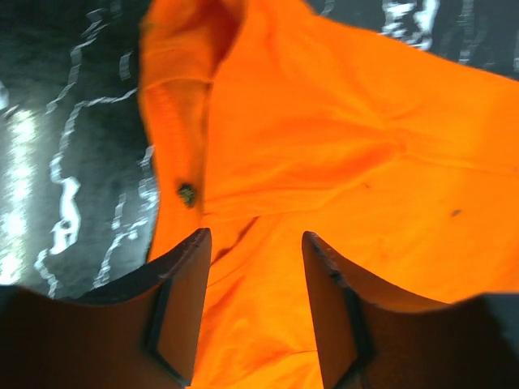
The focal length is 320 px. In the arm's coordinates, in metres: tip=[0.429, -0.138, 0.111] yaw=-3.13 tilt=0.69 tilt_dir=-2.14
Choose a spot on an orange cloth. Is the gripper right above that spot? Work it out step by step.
Orange cloth: at (303, 121)
Spot straight below the gripper: (205, 189)
Error right in the picture ≈ 0.075 m
Error up in the picture ≈ 0.046 m
Picture right, in the arm's axes = (cos(yaw), sin(yaw)) = (cos(-3.13), sin(-3.13)) = (-1.000, -0.012)
Picture up, in the arm's axes = (-sin(yaw), cos(yaw)) = (0.012, -1.000)
Move = error right × picture right + error up × picture up = 0.075 × (-1.000, -0.012) + 0.046 × (0.012, -1.000) = (-0.074, -0.047) m
Target = tip + move = (0.429, -0.138) + (-0.074, -0.047) = (0.355, -0.185) m
Length of the move = √((-0.074)² + (-0.047)²) = 0.088 m
Lined up (within 0.02 m)? 0.088 ≥ 0.02, so no
